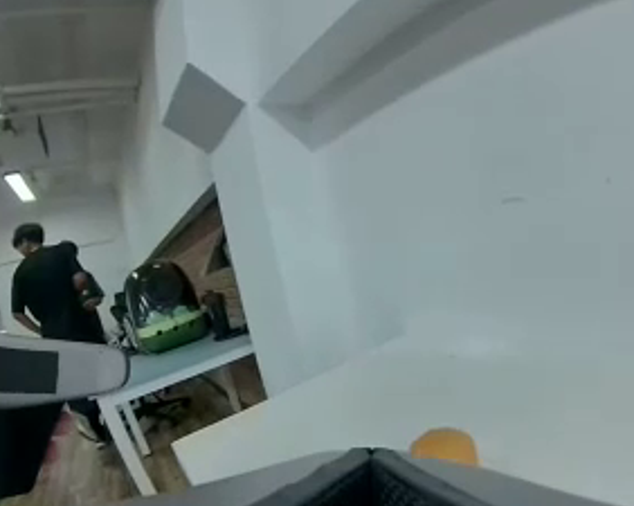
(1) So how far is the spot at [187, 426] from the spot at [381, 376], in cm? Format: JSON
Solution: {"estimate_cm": 221.7}
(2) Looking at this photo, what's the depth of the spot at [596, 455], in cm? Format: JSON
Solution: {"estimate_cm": 23.8}
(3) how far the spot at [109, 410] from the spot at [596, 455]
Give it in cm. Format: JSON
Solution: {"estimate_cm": 134.6}
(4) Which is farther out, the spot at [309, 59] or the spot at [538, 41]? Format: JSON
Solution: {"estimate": "spot at [309, 59]"}
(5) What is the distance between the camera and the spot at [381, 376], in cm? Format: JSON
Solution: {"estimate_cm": 62.2}
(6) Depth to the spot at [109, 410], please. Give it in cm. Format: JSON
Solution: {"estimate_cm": 105.8}
